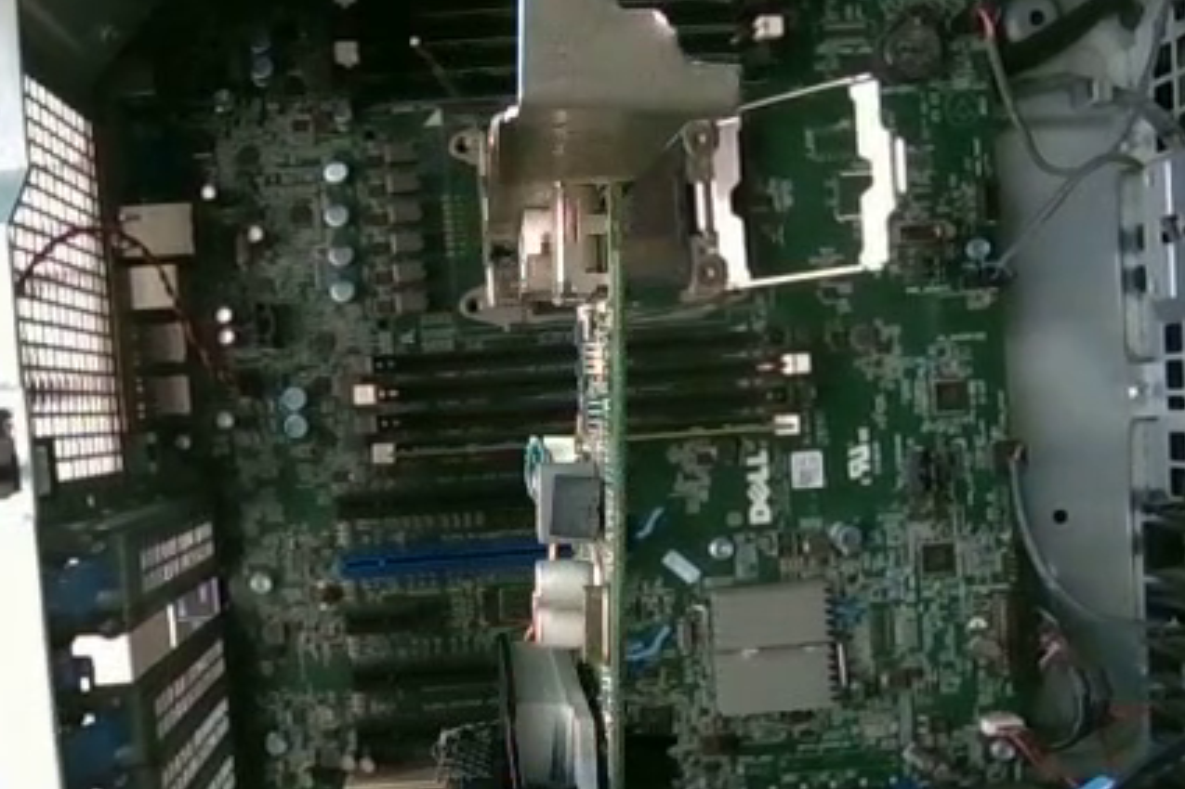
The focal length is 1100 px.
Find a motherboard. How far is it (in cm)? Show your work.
Pixel: (793, 430)
Edge pixels: (189, 425), (1001, 361)
Size in the image = sqrt((1001 - 189)^2 + (425 - 361)^2) = 815 px
Physical size: about 29.0 cm
Distance = focal length * physical size / size in the image = 1100 * 29.0 / 815 = 39.1 cm
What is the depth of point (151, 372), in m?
0.37
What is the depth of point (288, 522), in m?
0.39
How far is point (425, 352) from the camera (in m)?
0.39
